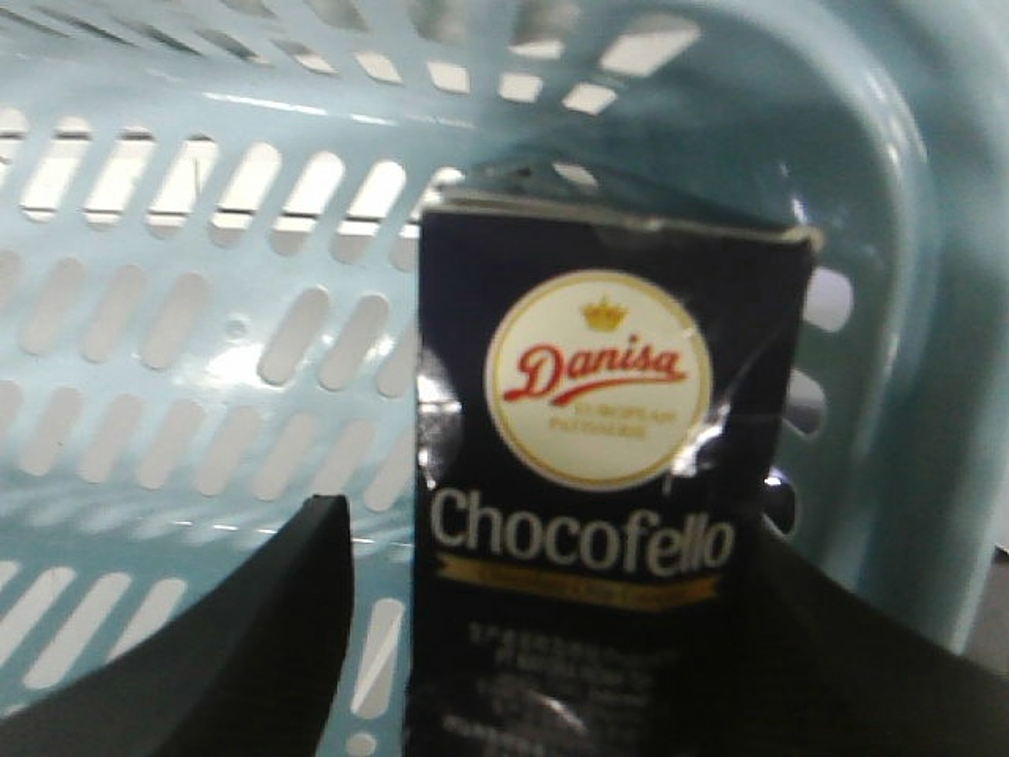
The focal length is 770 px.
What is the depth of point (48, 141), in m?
0.218
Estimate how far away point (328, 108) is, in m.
0.212
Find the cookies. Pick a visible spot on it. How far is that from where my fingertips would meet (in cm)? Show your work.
Where the fingertips would meet: pixel (509, 548), depth: about 12.0 cm
Cookies: pixel (591, 475), depth: about 8.7 cm
Ahead = object depth - fingertip depth = 8.7 - 12.0 = -3.3 cm
Right of the fingertips: about 0.9 cm
Down from the fingertips: about -1.7 cm
Straight-line distance = sqrt(ahead^2 + right^2 + down^2) = sqrt((-3.3)^2 + 0.9^2 + (-1.7)^2) = 3.8 cm
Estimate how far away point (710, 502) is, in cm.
8.6
